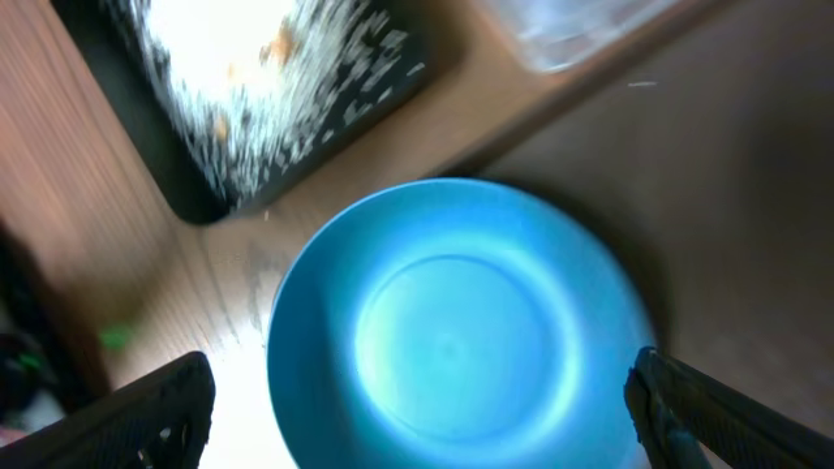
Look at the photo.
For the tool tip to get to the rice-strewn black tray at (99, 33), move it 23.5 centimeters left, 7.7 centimeters up and 27.1 centimeters forward.
